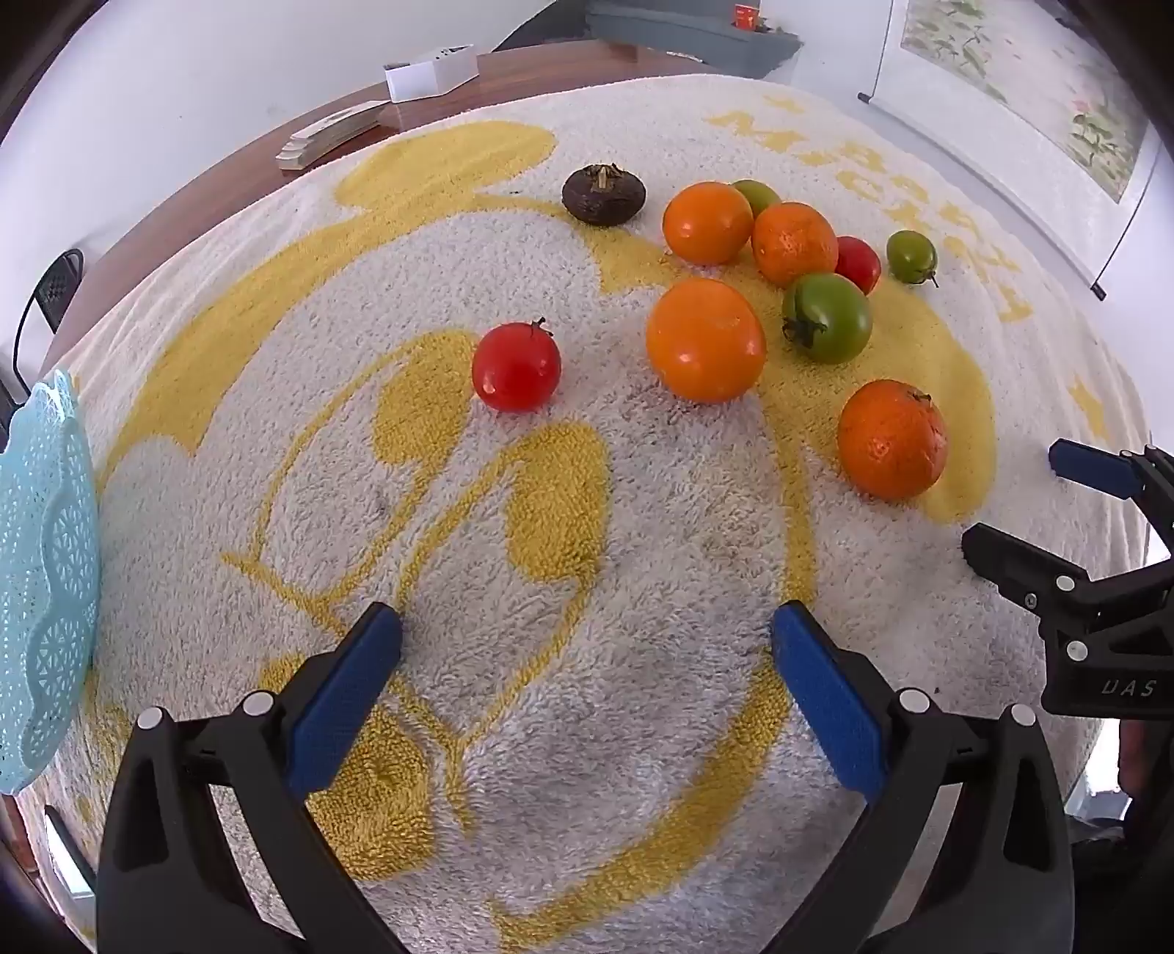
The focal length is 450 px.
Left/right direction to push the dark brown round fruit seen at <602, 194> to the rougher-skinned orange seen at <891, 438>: right.
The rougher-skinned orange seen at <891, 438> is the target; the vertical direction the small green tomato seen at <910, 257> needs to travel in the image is down.
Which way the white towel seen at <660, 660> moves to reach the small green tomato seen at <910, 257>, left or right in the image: right.
